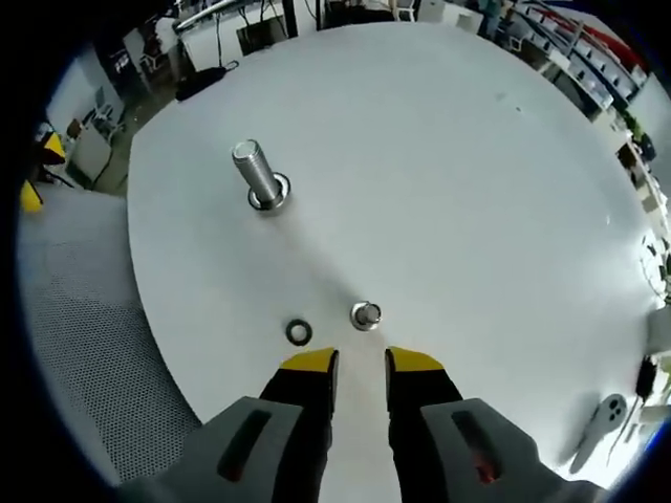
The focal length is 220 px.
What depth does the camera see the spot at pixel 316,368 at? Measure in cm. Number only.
8.3
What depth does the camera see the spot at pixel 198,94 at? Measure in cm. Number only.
25.6
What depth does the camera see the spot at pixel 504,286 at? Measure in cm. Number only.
15.5
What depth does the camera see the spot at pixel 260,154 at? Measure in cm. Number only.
12.1
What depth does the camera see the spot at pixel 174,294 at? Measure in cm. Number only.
15.1
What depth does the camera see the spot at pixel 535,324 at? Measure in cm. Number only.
14.4
